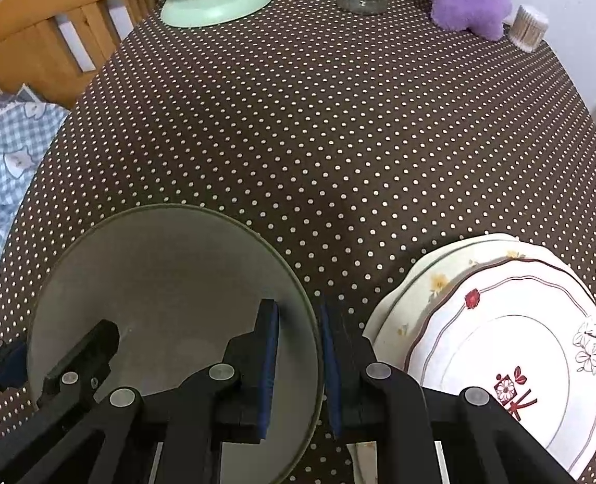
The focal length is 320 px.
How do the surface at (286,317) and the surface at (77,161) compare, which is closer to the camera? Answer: surface at (286,317)
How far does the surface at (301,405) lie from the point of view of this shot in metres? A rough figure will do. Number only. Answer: 0.10
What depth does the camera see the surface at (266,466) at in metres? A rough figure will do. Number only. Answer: 0.09
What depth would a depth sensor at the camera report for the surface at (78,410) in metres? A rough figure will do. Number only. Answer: 0.07
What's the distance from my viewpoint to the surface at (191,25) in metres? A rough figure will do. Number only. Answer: 0.34
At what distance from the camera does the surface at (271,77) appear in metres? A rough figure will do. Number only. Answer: 0.30
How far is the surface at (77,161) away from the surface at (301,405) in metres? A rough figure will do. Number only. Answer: 0.30
